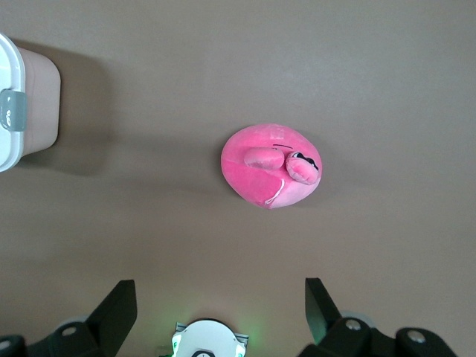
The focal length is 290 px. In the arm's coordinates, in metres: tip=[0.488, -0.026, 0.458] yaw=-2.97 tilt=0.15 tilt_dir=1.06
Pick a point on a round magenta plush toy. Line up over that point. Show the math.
Round magenta plush toy: at (271, 165)
Spot straight below the gripper: (249, 171)
Error right in the image ~ 0.035 m
Error up in the image ~ 0.018 m
Image right, in the arm's axes = (cos(yaw), sin(yaw)) = (cos(-2.97), sin(-2.97)) = (-0.985, -0.171)
Image up, in the arm's axes = (-sin(yaw), cos(yaw)) = (0.171, -0.985)
Move = error right * image right + error up * image up = 0.035 * (-0.985, -0.171) + 0.018 * (0.171, -0.985) = (-0.031, -0.024) m
Goal = tip + move = (0.488, -0.026) + (-0.031, -0.024) = (0.457, -0.050) m
Distance to move = sqrt((-0.031)**2 + (-0.024)**2) = 0.039 m
Already lined up (within 0.02 m)? 0.039 >= 0.02, so no
